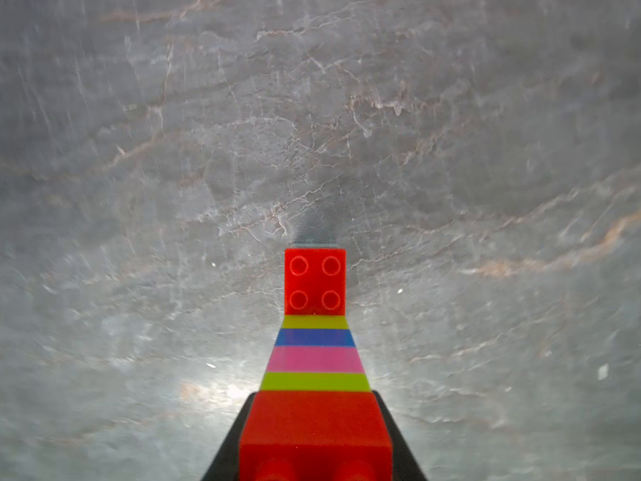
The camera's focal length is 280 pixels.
Can you tell how far the red lego brick at (313,266) is from the camera?
Answer: 14.1 centimetres
which direction should the robot hand go, and how much, to face the red lego brick at (313,266) straight on
Answer: left by 0.1 centimetres, then up by 1.4 centimetres
